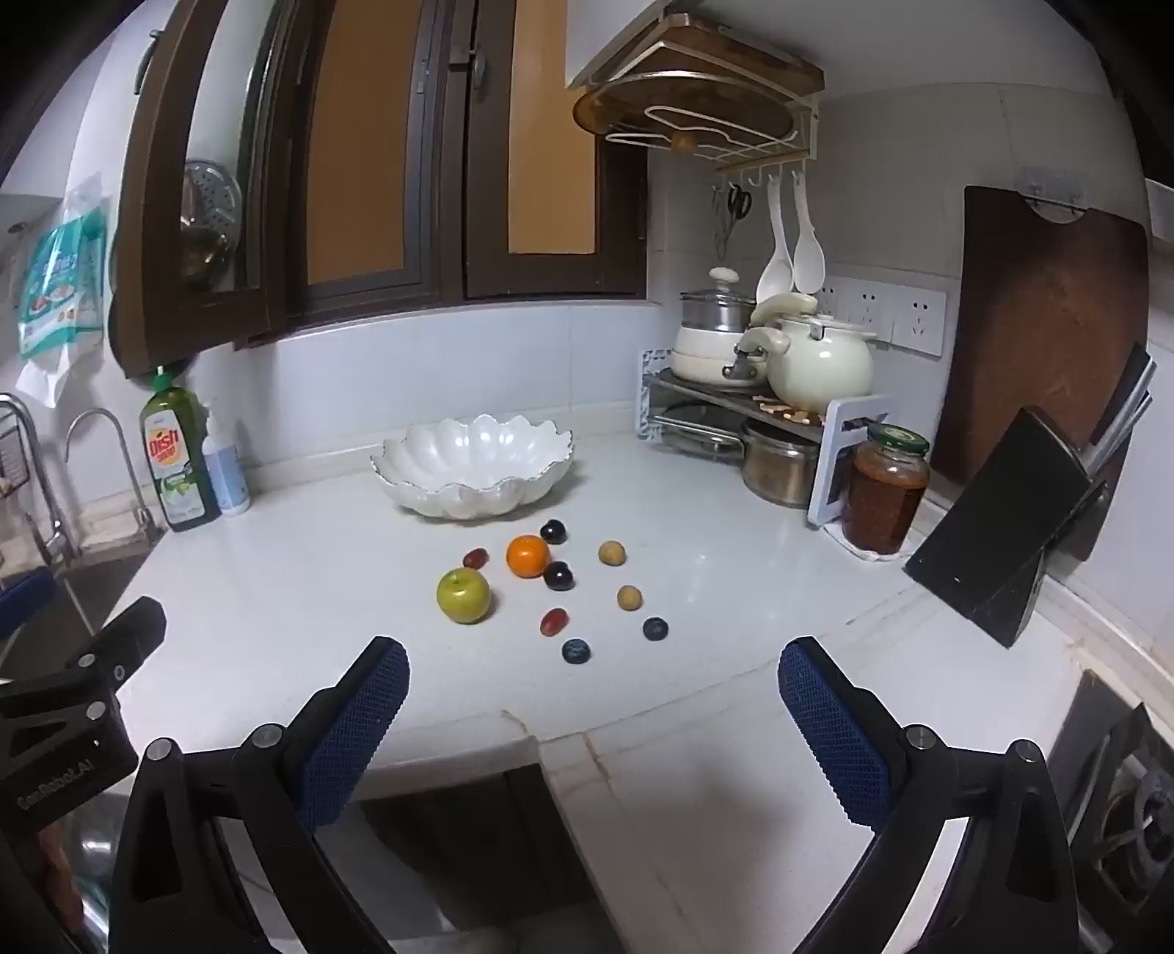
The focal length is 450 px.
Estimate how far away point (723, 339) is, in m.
0.627
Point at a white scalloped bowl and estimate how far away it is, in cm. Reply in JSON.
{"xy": [450, 468], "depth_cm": 67.8}
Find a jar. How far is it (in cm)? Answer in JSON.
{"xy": [890, 472], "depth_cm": 43.0}
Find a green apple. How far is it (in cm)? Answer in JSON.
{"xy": [462, 591], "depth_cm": 36.8}
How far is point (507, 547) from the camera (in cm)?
49.9
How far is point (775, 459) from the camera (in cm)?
57.4
